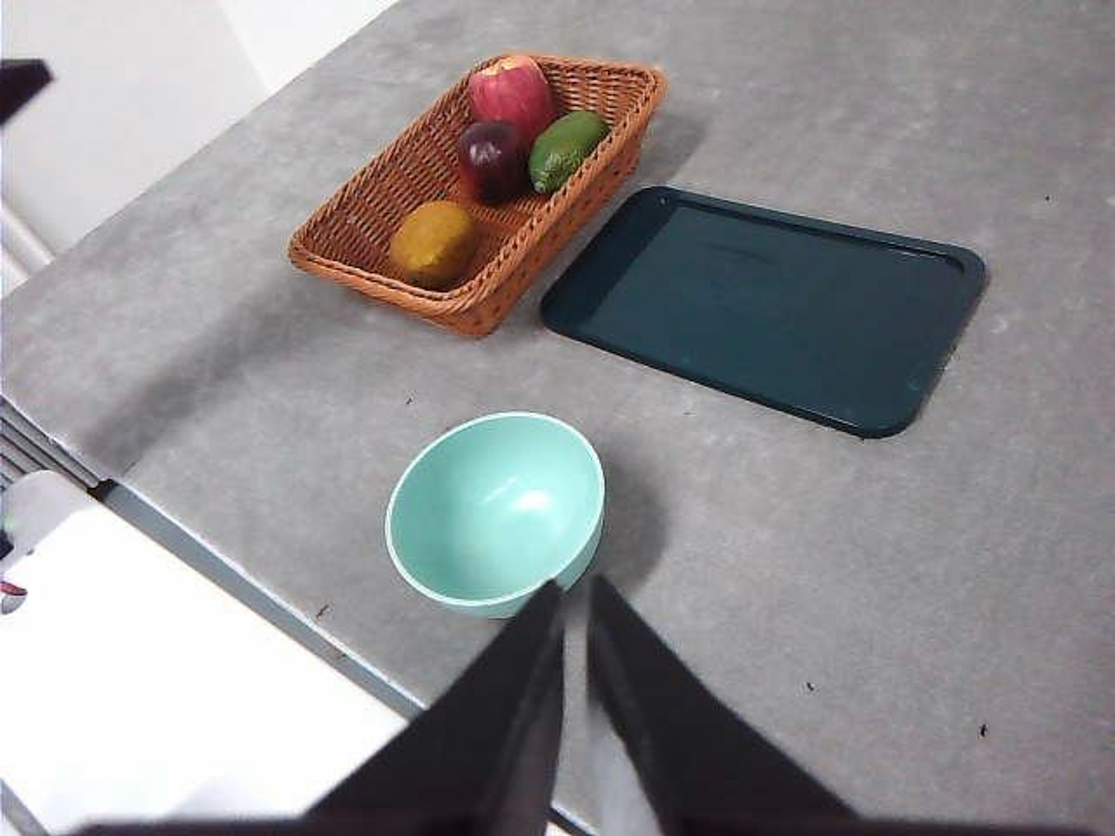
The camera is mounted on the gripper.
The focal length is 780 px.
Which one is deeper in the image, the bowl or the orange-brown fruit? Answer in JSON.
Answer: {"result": "orange-brown fruit"}
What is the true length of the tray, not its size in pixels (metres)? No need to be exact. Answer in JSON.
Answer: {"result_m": 0.27}
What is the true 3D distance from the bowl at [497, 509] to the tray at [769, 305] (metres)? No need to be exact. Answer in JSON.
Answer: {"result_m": 0.23}
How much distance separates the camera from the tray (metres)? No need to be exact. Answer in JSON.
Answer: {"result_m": 0.53}
